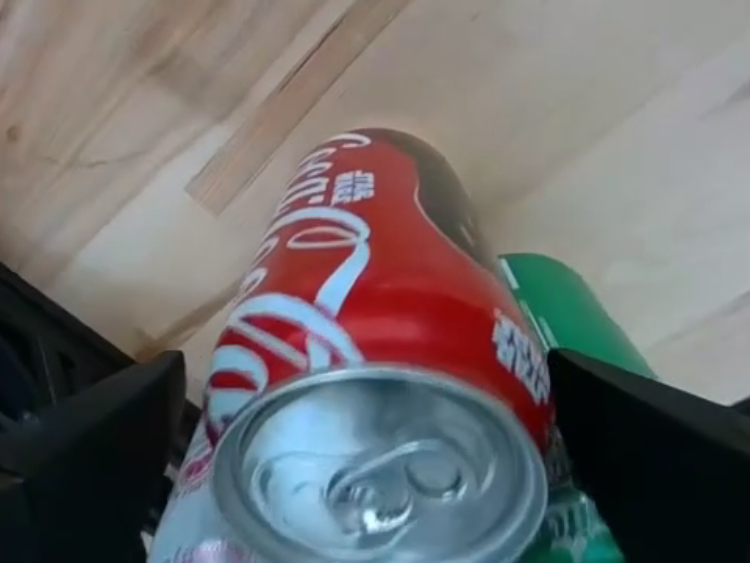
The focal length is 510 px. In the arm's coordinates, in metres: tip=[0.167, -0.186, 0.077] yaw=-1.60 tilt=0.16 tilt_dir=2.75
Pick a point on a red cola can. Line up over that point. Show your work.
Red cola can: pixel (366, 360)
Where the gripper would land: (370, 373)
Gap right in the picture: about -0.003 m
Gap up in the picture: about 0.024 m
Picture right, in the arm's axes = (cos(yaw), sin(yaw)) = (cos(-1.60), sin(-1.60)) = (-0.029, -1.000)
Picture up, in the arm's axes = (-sin(yaw), cos(yaw)) = (1.000, -0.029)
Move = gap right * picture right + gap up * picture up = -0.003 * (-0.029, -1.000) + 0.024 * (1.000, -0.029) = (0.024, 0.002) m
Goal = tip + move = (0.167, -0.186) + (0.024, 0.002) = (0.191, -0.184) m
Distance to move = sqrt(0.024^2 + 0.002^2) = 0.024 m
Lined up before the move (within 0.02 m)? 0.024 >= 0.02, so no
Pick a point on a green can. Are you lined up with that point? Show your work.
Green can: pixel (577, 319)
Where the gripper would land: (370, 373)
Gap right in the picture: about 0.062 m
Gap up in the picture: about -0.011 m (measured parallel to the ground, though from here the point appears above the landing spot)
Picture right, in the arm's axes = (cos(yaw), sin(yaw)) = (cos(-1.60), sin(-1.60)) = (-0.029, -1.000)
Picture up, in the arm's axes = (-sin(yaw), cos(yaw)) = (1.000, -0.029)
Move = gap right * picture right + gap up * picture up = 0.062 * (-0.029, -1.000) + (-0.011) * (1.000, -0.029) = (-0.013, -0.062) m
Goal = tip + move = (0.167, -0.186) + (-0.013, -0.062) = (0.154, -0.248) m
Distance to move = sqrt((-0.013)^2 + (-0.062)^2) = 0.063 m
Lined up (within 0.02 m)? 0.063 >= 0.02, so no
